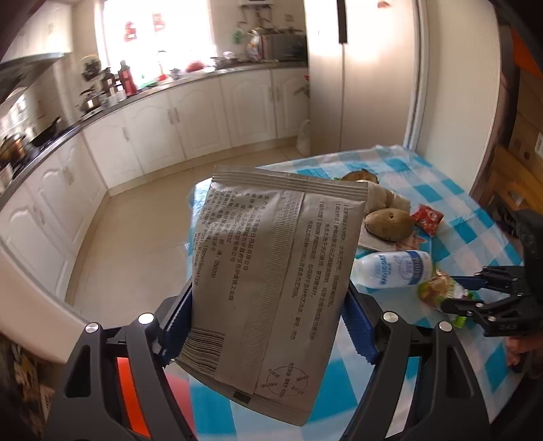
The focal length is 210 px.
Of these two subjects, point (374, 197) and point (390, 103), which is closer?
point (374, 197)

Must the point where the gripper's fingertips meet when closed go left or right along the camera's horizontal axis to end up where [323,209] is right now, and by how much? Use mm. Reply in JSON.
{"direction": "right", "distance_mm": 28}

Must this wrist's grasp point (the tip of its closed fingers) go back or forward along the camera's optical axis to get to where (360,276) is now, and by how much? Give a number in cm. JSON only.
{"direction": "forward", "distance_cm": 6.6}

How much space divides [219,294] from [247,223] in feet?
0.124

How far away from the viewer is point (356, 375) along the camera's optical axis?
14.2 cm

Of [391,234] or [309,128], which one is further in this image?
[309,128]

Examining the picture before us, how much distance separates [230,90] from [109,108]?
100.5cm

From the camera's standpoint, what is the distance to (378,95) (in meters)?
0.642

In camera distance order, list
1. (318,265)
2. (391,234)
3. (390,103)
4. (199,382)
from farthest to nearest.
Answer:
(390,103) > (391,234) > (199,382) > (318,265)

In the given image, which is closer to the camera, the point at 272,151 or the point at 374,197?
the point at 374,197

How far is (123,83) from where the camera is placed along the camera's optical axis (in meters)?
1.210

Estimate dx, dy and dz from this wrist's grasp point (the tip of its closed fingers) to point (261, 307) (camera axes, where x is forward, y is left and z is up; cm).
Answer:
(-4.0, 0.3, -0.5)

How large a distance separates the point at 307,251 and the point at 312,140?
147.1 cm

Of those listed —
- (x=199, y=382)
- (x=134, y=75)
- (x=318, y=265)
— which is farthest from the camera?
(x=134, y=75)

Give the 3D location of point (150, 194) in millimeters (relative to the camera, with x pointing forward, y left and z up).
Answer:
(1487, 964, 220)

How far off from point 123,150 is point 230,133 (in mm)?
932

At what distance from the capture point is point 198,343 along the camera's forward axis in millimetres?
87

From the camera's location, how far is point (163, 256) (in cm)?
102.4

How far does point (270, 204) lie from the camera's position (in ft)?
0.350

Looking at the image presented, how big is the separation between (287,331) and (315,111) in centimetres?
141.2

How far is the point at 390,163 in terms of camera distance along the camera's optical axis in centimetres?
41.9

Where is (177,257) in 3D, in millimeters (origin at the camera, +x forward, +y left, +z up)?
(1016, 482, -192)

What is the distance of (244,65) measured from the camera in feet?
4.144

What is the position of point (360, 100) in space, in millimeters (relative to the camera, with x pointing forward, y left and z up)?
(769, -422, 553)

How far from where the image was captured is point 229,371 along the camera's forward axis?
82mm

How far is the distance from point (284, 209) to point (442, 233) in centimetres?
31.5

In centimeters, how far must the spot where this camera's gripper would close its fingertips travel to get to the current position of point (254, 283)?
3.8
